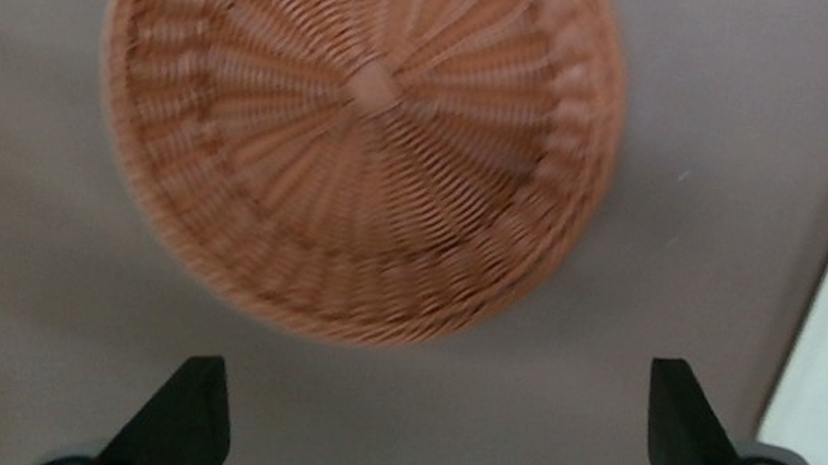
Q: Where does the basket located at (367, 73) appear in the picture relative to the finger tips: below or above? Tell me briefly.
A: The basket located at (367, 73) appears above the finger tips in the picture.
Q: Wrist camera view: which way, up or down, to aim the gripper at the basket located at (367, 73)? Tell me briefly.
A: Head up to aim at the basket located at (367, 73).
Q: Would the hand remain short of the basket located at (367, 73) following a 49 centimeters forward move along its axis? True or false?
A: false
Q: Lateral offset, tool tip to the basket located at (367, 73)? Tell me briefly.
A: 6.5 centimeters left or so.
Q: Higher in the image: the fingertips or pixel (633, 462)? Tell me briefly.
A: The fingertips are higher in the image.
